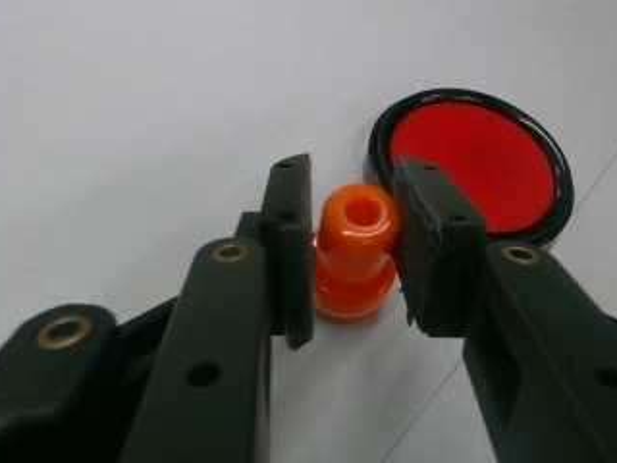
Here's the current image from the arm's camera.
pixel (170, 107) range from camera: 15.4 cm
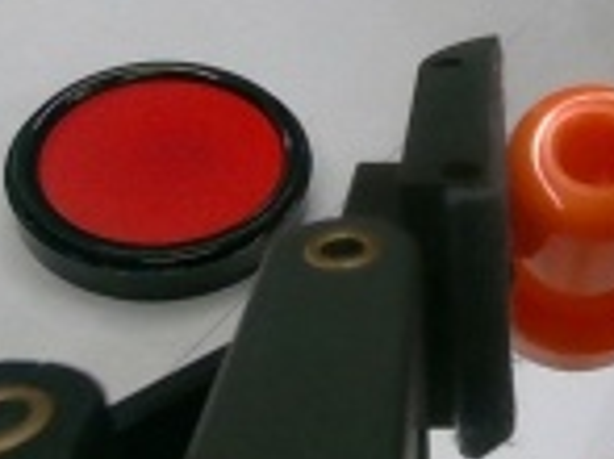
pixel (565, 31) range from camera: 29.1 cm
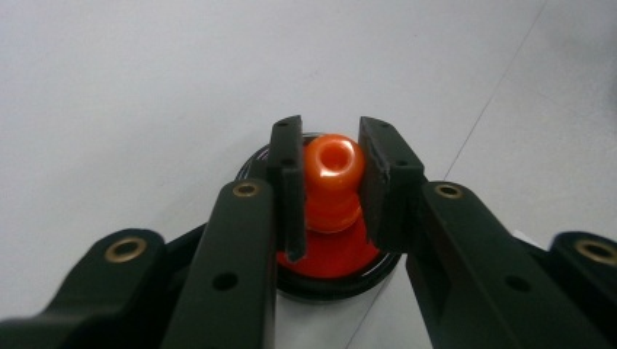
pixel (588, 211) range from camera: 14.8 cm
